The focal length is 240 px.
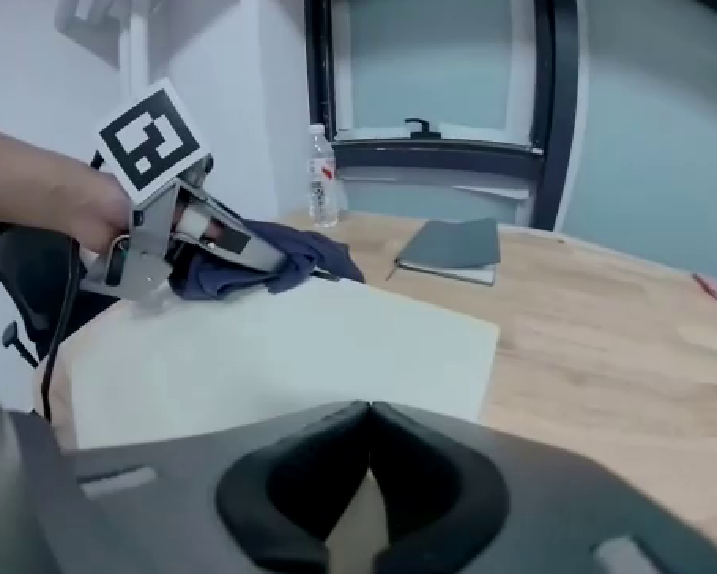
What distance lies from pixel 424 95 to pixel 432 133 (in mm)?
155

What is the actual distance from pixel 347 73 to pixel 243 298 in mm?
1084

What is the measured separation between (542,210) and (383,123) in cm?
70.1

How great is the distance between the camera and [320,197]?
1.722ft

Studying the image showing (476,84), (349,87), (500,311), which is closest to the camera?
(500,311)

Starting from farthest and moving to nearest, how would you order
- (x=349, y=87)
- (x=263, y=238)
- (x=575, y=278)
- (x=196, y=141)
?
(x=349, y=87) > (x=575, y=278) > (x=263, y=238) > (x=196, y=141)

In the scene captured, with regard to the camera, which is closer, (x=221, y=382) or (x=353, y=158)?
(x=221, y=382)

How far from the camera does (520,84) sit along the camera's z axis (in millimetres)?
569

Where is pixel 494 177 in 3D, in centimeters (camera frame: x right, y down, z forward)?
(49.8, -40.7, 76.2)

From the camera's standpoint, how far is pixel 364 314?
188 millimetres

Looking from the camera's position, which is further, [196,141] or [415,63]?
[415,63]

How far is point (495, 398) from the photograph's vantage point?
169 mm

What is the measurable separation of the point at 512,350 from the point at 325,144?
20.46 inches

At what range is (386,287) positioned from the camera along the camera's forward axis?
32.1 cm

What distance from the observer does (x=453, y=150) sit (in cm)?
76.0

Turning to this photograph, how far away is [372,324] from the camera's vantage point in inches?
6.99

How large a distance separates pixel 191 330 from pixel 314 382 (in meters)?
0.130

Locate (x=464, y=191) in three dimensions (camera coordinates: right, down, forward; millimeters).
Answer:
(415, -378, 857)

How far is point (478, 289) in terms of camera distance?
30.3cm

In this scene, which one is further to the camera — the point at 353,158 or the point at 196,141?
the point at 353,158

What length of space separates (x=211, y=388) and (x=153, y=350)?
80mm

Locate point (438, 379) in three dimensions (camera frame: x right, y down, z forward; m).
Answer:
(0.050, 0.058, 0.138)

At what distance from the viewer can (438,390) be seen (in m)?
0.134
